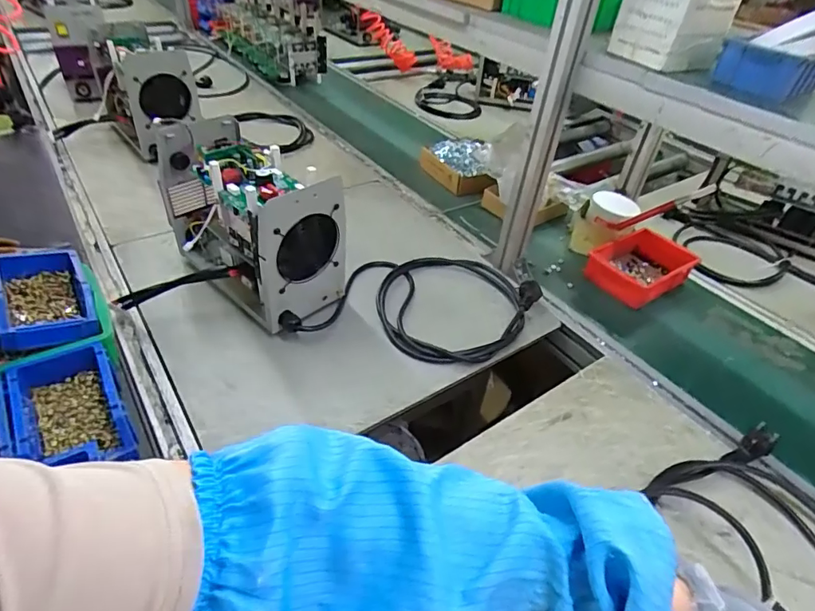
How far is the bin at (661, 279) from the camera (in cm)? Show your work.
Edges: (583, 274), (699, 258)
Actual size ≈ 22.9 cm
Apparent size = √((699 − 583)² + (274 − 258)²) = 117 px
Focal length ≈ 500 px
Depth = focal length × actual size / apparent size = 500 × 22.9 / 117 = 97.9 cm
